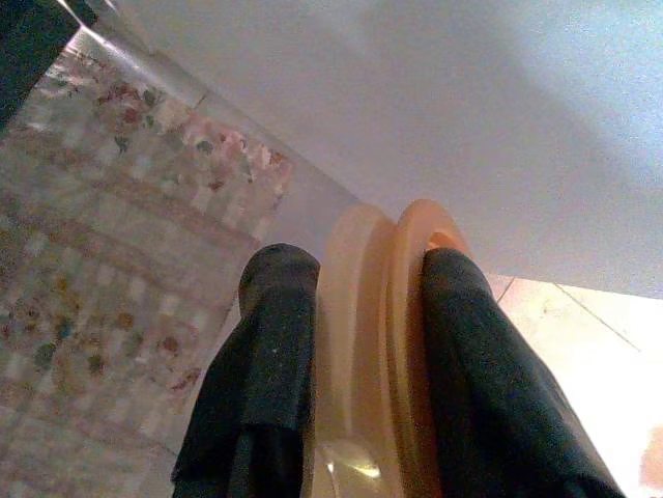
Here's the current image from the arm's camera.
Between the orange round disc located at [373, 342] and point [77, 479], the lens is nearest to the orange round disc located at [373, 342].
